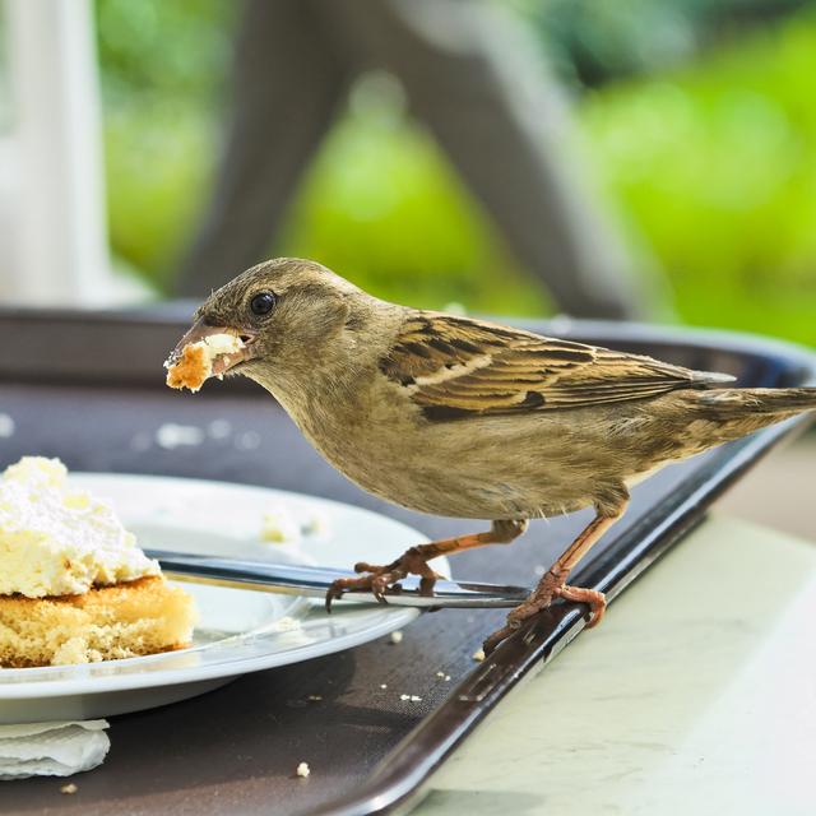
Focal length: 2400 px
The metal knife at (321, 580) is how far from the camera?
Approximately 52.4 cm
